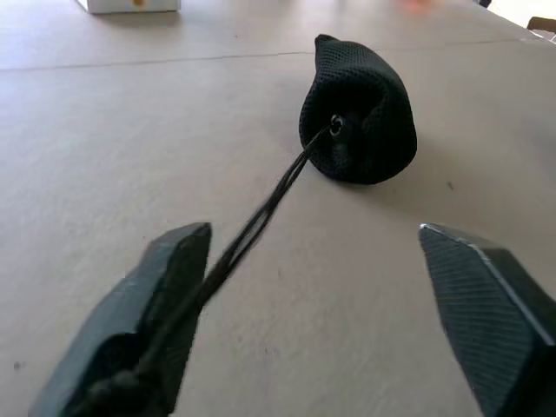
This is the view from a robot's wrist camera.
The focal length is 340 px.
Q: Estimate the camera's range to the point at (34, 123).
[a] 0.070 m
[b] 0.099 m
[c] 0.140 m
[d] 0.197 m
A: d
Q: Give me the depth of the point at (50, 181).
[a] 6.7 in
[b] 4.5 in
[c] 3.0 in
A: a
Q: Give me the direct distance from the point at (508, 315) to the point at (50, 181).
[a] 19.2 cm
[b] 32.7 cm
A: a
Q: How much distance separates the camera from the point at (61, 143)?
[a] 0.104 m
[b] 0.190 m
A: b
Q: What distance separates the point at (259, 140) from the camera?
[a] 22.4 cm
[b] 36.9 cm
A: a
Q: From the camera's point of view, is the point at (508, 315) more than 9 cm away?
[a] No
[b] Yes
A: a
